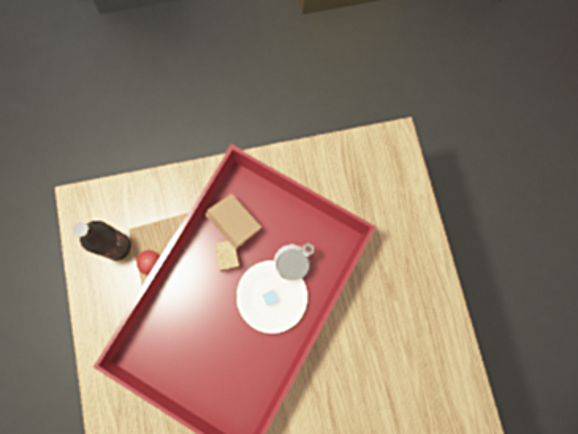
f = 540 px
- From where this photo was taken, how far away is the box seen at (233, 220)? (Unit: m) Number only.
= 1.30
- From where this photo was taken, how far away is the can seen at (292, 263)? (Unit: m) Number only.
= 1.31
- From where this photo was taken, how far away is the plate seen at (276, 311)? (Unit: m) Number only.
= 1.35
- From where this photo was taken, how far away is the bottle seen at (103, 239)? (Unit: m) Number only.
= 1.15
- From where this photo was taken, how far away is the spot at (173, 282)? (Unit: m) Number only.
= 1.35
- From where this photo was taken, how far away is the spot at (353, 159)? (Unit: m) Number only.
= 1.44
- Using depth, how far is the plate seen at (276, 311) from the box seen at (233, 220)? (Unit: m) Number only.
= 0.25
